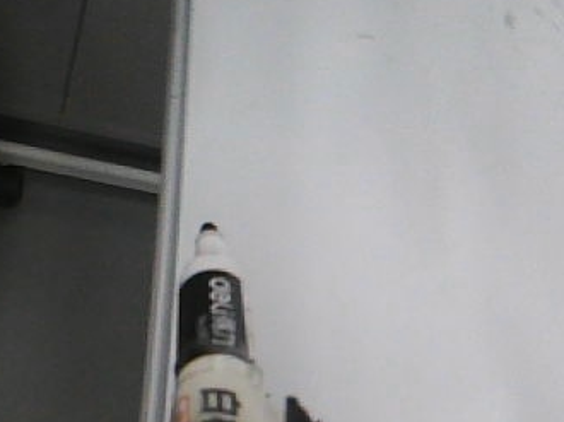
Query: the depth at the spot at pixel (559, 330)?
A: 33.6 centimeters
B: 56.0 centimeters
Result: A
Query: ok so the spot at pixel (402, 79) and the thin grey metal strip at (175, 137), which one is further away from the camera in this shot
A: the thin grey metal strip at (175, 137)
B: the spot at pixel (402, 79)
Result: A
Query: Give me the range from the camera to the spot at pixel (5, 311).
A: 168.1 centimeters
B: 79.8 centimeters
C: 244.0 centimeters
D: 115.8 centimeters
Result: D
Query: Tell me how far into the scene the spot at pixel (279, 77) sits, measured from the camera.
A: 50.6 centimeters
B: 184.6 centimeters
C: 96.7 centimeters
Result: A
